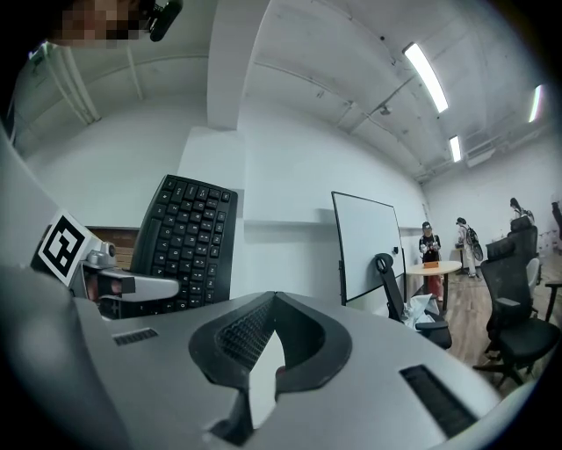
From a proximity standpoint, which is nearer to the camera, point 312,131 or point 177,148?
point 177,148

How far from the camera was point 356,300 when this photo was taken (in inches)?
49.08

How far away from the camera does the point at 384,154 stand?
7.407 feet

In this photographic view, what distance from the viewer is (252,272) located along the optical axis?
3.186 ft

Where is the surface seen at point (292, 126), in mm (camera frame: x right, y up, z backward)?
(155, 1154, -1347)

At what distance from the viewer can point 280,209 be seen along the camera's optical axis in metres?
1.006

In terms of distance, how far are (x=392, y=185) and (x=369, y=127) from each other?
112.4 cm

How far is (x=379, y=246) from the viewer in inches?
45.09

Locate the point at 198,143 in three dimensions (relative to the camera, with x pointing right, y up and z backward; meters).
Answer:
(-0.525, 0.525, -0.707)

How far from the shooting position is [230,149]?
778mm

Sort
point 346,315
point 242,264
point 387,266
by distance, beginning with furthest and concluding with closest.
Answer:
1. point 387,266
2. point 242,264
3. point 346,315

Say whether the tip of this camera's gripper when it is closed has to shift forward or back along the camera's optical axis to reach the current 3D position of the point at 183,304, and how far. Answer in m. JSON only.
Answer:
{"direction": "forward", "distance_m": 0.040}

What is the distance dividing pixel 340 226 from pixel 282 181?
0.596 m

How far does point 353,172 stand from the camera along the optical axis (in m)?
1.533

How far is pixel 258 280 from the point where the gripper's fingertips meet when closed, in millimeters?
960

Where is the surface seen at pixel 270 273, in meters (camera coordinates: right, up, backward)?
(-0.077, -0.394, -1.016)

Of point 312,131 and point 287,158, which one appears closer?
point 287,158

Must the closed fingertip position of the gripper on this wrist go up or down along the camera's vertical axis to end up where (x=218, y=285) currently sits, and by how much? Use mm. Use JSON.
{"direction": "down", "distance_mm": 39}

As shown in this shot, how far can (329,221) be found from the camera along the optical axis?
3.799ft

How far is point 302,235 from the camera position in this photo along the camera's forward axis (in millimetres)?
1198

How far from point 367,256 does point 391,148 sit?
2.658m

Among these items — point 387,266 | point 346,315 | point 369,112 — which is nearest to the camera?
point 346,315

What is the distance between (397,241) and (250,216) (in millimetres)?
1736

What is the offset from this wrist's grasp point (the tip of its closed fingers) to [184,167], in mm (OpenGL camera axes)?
(-546, 385, -537)

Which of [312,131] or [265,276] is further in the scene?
[312,131]

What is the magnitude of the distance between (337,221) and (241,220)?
724mm

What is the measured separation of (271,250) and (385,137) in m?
2.836
